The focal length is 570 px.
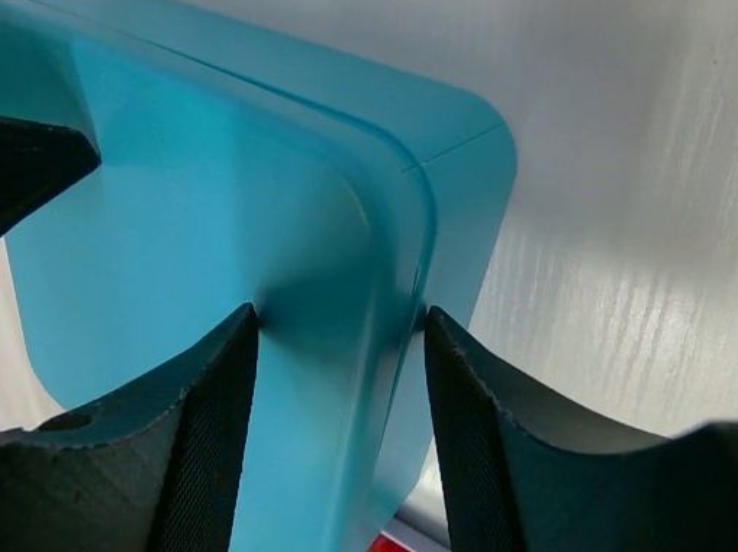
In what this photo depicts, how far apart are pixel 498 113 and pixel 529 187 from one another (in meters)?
0.023

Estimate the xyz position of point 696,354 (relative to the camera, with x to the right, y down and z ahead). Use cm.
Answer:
(8.9, 2.1, 15.6)

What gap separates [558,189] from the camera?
159mm

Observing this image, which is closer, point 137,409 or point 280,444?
point 137,409

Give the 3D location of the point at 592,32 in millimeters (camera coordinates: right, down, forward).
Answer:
(55, -60, 138)

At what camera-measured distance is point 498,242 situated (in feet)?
0.576

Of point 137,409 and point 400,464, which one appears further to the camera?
point 400,464

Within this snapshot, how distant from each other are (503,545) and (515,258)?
11.1 centimetres

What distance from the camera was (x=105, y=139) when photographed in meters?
0.154

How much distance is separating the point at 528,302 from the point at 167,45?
0.129 m

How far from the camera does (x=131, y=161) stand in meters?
0.151

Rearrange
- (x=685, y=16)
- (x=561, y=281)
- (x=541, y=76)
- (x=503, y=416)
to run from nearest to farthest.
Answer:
(x=503, y=416)
(x=685, y=16)
(x=541, y=76)
(x=561, y=281)

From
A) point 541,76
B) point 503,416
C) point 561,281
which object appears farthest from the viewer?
point 561,281

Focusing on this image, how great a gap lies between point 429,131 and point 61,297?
15.7 centimetres

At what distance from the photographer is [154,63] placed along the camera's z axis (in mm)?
136

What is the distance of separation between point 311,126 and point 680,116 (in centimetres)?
8.9

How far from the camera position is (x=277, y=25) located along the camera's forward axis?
18.7 centimetres

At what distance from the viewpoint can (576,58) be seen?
143mm

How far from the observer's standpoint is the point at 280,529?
6.77 inches

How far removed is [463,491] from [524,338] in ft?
0.309

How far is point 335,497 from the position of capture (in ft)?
0.495

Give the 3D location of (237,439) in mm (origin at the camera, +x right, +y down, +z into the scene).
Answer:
(-27, 33, 115)
